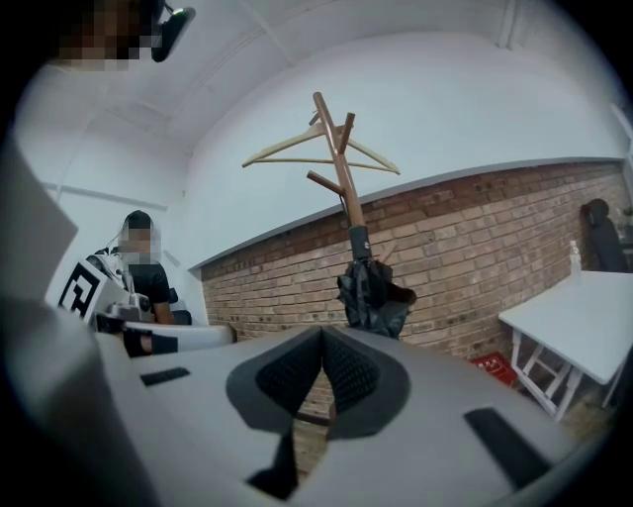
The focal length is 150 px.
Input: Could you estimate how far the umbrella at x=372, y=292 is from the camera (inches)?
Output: 8.4 in
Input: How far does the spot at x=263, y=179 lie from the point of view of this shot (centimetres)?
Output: 84.6 cm
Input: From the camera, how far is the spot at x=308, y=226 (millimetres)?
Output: 852 mm
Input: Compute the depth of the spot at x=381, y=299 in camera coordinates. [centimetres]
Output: 21.0 cm
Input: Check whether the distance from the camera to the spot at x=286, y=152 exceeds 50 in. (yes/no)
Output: no
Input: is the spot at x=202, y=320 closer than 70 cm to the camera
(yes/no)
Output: no
